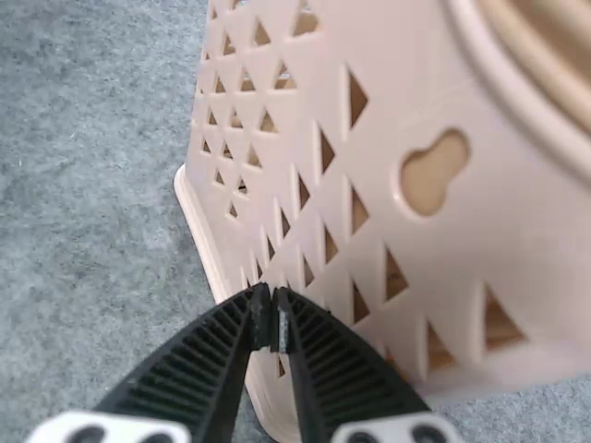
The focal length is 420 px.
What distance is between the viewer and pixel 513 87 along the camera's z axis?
62 mm

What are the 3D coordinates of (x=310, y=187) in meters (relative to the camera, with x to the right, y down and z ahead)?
(0.002, -0.009, 0.110)

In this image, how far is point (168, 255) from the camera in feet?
0.638

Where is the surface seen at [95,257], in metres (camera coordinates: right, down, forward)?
(-0.092, 0.015, 0.185)

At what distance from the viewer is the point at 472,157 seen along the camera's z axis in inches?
2.70

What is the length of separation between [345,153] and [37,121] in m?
0.188

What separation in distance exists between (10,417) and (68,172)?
0.109 meters

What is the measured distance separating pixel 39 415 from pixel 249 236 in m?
0.100

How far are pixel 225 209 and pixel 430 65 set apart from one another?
0.373ft

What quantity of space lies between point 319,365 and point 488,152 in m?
0.055

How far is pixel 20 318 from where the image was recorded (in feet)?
0.538

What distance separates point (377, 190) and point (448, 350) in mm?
35

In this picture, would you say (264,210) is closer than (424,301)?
No

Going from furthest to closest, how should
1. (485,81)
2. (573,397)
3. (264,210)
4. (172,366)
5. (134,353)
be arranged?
(573,397)
(134,353)
(264,210)
(172,366)
(485,81)

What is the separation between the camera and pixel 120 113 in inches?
8.95

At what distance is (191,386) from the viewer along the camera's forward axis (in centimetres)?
8.4

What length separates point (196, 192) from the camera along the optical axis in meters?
0.202

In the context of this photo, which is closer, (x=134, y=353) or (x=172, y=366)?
(x=172, y=366)

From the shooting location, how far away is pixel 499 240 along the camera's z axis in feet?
0.222

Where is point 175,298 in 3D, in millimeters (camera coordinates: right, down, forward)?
(-57, 34, 186)

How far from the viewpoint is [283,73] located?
0.368 feet

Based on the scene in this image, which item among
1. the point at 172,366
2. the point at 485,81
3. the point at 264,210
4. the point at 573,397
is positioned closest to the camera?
the point at 485,81

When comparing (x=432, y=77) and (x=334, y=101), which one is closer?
(x=432, y=77)
